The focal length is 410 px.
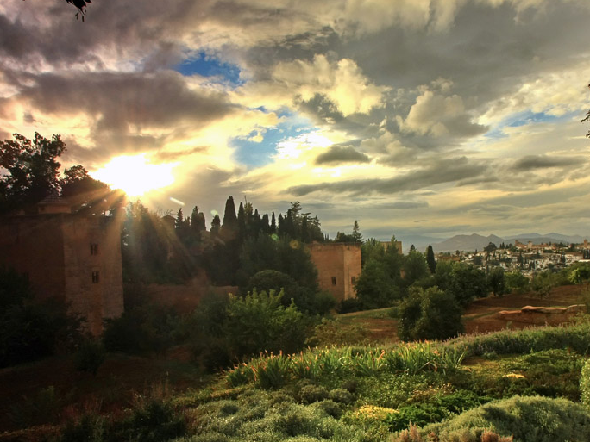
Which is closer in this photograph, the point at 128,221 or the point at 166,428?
the point at 166,428

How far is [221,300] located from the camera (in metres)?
18.8

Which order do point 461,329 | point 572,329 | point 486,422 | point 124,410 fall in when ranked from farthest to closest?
point 461,329 → point 572,329 → point 124,410 → point 486,422

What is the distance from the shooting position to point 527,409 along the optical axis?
168 inches

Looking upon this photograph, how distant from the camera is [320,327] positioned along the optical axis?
51.0 ft

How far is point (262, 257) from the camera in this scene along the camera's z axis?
26.9 m

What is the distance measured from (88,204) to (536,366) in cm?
1871

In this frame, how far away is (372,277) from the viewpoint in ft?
98.4

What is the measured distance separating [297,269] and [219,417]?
69.7 ft

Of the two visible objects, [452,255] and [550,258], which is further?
[452,255]

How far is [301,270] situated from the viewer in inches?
1040

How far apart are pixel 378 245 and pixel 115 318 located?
26.1 metres

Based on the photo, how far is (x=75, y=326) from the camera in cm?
1387

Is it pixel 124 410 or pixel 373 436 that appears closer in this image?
pixel 373 436

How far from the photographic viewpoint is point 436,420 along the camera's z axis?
4.56 m

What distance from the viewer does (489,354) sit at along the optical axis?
26.3ft

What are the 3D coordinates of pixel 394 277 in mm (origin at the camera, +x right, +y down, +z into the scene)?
(8340, 4711, 33733)

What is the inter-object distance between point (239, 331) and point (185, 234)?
21.8 metres

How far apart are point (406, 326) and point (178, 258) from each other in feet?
62.0

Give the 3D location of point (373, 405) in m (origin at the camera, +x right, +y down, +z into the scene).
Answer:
(1.04, 2.42, 5.22)

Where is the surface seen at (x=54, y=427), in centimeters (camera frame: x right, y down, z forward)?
(-284, 248, 493)

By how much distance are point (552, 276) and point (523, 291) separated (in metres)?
3.64

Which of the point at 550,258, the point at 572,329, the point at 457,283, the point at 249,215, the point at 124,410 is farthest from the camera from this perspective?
the point at 550,258
